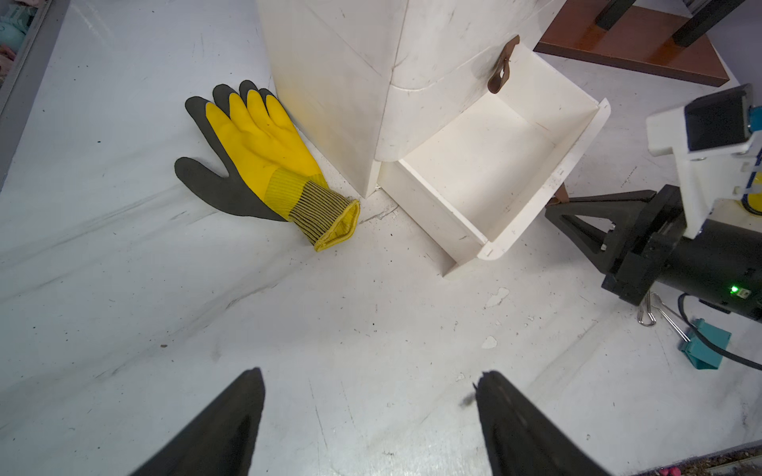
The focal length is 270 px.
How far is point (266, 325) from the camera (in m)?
0.26
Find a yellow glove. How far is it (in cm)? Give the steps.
Location: (258, 134)
Opposite edges: (217, 86), (340, 241)
Apparent span = √((340 − 217)² + (241 − 86)²) = 198 px
Real span ≈ 23.2 cm
Depth = focal length × real span ÷ apparent span = 270 × 23.2 ÷ 198 = 31.6 cm
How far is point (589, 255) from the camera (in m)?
0.26
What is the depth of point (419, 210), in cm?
28.6
